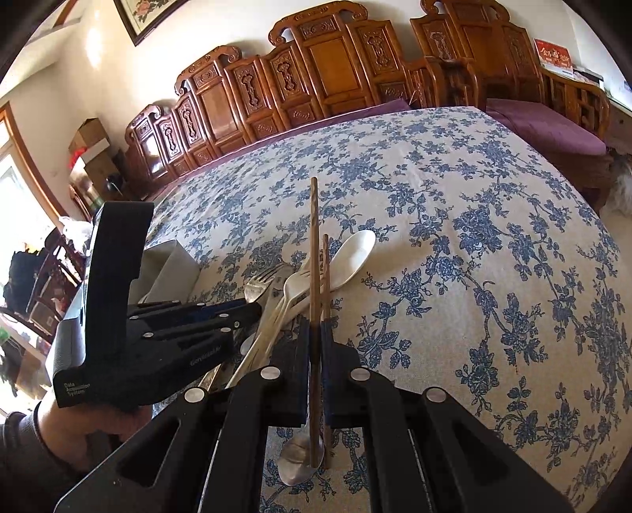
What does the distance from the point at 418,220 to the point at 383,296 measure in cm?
9.8

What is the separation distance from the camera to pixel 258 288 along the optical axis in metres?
0.24

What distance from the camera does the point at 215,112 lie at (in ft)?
3.78

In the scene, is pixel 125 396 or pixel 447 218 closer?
pixel 125 396

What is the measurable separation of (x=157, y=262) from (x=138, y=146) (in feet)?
5.98

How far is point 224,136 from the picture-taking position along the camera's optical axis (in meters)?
1.24

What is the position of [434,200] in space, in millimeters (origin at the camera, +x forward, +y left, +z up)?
(243, -135, 74)

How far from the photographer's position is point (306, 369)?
83 millimetres

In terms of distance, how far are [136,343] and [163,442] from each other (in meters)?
0.08

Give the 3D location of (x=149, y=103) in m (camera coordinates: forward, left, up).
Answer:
(1.158, 1.194, 1.179)

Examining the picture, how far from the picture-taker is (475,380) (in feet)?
0.39

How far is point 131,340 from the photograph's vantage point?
10.2cm

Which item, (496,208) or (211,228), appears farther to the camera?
(211,228)

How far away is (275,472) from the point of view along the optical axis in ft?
0.40

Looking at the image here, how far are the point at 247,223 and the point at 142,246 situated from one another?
0.26 m

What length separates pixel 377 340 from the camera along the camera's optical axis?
16.8cm

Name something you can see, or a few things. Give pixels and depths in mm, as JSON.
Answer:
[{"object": "wooden chopstick", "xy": [313, 276], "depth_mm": 142}, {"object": "white spoon", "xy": [351, 257], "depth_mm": 214}]

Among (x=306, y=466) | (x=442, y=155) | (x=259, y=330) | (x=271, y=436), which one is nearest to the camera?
(x=306, y=466)
